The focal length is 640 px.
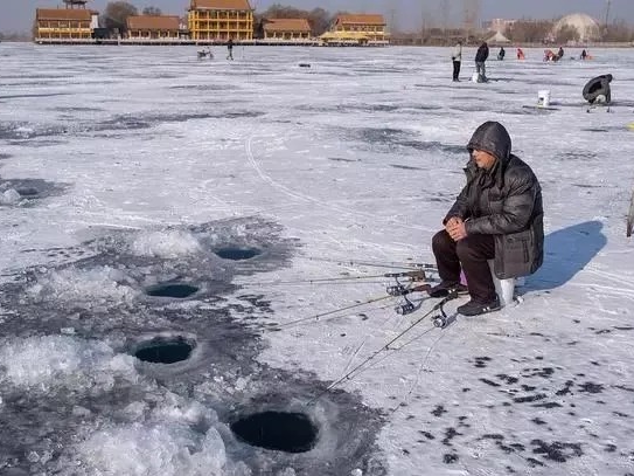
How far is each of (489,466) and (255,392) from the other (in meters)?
1.28

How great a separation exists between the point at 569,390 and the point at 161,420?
2.20m

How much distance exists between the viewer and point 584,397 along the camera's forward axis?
11.5 feet

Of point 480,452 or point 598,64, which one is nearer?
point 480,452

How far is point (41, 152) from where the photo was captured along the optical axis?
1042 centimetres

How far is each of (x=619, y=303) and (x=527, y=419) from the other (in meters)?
1.91

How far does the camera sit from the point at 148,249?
5736 millimetres

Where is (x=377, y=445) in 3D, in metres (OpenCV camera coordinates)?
(0.29, 0.98, 3.08)

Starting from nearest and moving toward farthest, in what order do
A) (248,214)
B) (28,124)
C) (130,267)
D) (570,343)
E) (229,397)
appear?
1. (229,397)
2. (570,343)
3. (130,267)
4. (248,214)
5. (28,124)

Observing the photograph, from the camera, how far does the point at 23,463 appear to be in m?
2.85

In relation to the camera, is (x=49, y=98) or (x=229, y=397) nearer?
(x=229, y=397)

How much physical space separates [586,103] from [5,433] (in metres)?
18.8

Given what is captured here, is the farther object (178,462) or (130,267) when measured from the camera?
(130,267)

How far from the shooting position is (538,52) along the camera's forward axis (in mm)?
78609

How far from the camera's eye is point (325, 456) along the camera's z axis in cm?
301

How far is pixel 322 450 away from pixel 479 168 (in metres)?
2.32

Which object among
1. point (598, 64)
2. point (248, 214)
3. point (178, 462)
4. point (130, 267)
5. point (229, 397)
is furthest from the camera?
point (598, 64)

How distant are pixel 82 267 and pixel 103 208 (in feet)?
6.43

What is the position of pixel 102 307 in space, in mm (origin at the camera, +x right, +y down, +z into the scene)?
(-1533, 492, 4563)

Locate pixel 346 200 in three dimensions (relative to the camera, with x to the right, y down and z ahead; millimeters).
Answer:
(345, -442, 7648)

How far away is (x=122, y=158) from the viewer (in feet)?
32.9

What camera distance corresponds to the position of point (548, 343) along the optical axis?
4134mm

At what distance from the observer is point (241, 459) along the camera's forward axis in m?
2.95
